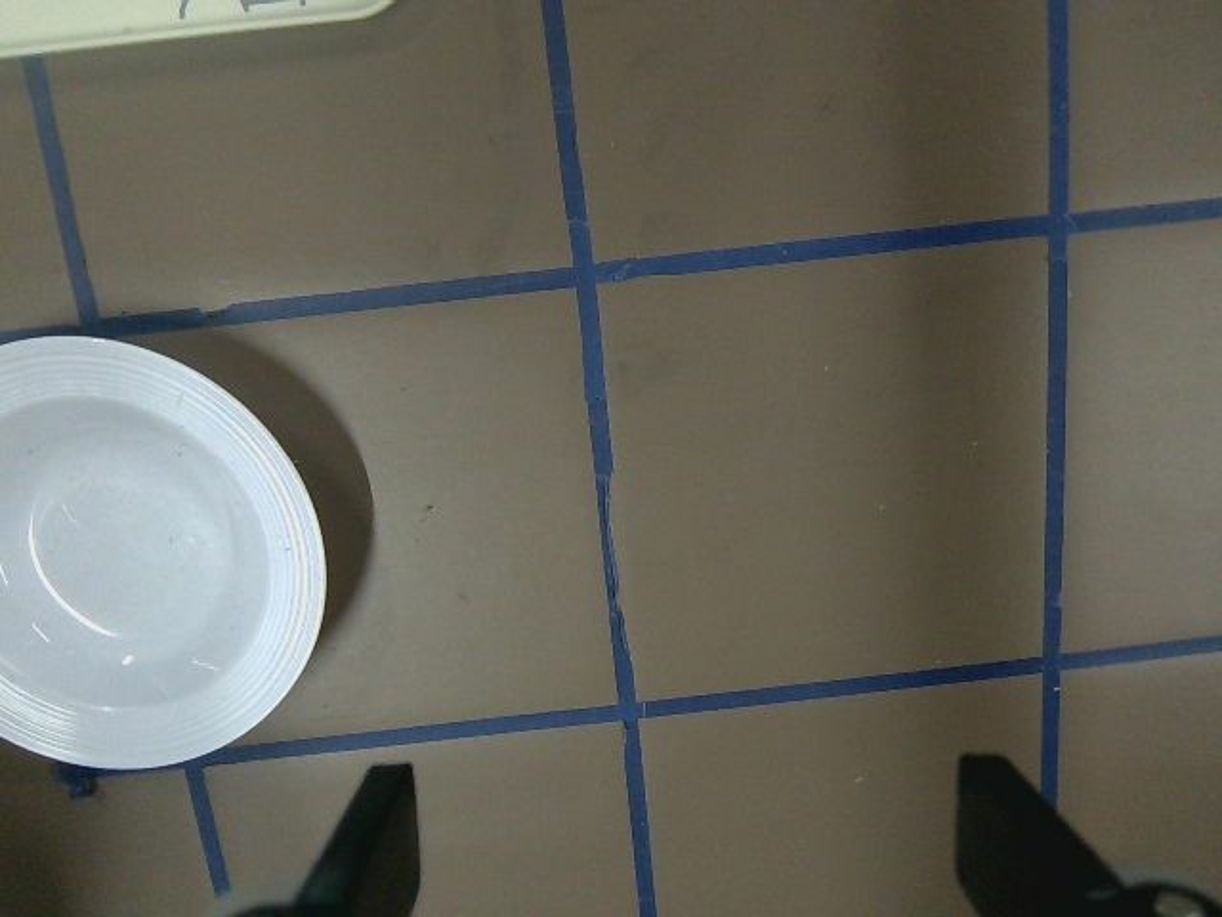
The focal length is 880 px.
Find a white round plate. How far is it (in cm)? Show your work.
Pixel: (163, 568)
Endpoints: (162, 356), (162, 765)
Span in the image = 765 - 356 = 409 px
True span ≈ 21.1 cm
Depth = focal length * true span / span in the image = 880 * 21.1 / 409 = 45.4 cm
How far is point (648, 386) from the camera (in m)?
0.45
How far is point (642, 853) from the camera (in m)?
0.51
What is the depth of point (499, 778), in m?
0.50
